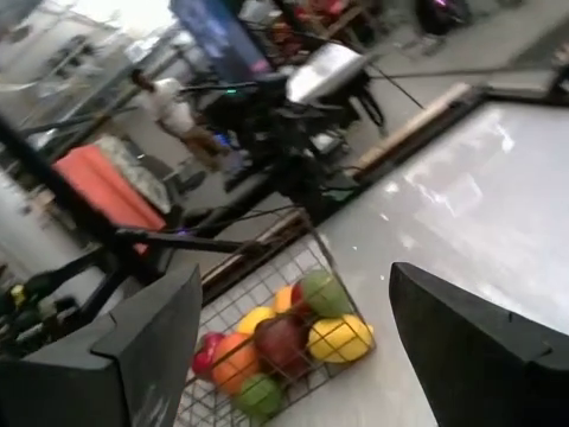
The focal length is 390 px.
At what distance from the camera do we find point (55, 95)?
4109mm

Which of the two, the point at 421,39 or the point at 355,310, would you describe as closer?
the point at 355,310

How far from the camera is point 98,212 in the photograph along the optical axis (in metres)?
0.707

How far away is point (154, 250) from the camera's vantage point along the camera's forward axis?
2.505 feet

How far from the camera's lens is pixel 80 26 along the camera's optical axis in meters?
3.885

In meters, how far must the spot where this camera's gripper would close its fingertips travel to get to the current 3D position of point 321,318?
0.352

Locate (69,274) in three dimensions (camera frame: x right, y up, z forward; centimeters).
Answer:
(-54.6, -15.5, 93.4)

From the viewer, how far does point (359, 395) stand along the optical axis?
0.394 meters

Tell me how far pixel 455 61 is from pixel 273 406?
4036mm

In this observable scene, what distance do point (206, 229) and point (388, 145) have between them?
1.812 ft

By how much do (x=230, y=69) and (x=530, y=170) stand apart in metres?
0.888

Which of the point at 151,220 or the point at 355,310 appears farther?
the point at 151,220

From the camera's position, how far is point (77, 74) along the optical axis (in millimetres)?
4130

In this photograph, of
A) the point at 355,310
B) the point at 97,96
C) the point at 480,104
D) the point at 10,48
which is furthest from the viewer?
the point at 97,96

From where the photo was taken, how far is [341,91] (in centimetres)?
108.5

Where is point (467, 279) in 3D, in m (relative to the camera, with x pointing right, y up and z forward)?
(0.199, -0.072, 0.430)

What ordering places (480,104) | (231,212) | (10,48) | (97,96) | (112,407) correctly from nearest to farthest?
(112,407), (480,104), (231,212), (10,48), (97,96)

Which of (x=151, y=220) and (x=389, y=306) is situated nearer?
(x=389, y=306)

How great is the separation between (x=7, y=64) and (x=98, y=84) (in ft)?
2.900

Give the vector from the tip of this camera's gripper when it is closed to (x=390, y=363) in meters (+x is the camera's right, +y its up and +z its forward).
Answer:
(0.106, -0.136, 0.294)

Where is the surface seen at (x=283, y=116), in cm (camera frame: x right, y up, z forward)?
(-0.2, 14.5, 57.8)

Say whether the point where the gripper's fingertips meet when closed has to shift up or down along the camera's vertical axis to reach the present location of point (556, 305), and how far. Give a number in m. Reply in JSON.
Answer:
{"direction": "down", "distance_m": 0.061}

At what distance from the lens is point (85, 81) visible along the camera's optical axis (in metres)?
4.187

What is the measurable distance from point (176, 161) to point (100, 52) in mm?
1456

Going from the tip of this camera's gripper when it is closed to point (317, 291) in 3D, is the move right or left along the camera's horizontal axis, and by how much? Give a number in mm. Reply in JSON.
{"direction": "right", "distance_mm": 32}

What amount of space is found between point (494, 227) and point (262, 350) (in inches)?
12.22

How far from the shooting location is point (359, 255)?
23.70 inches
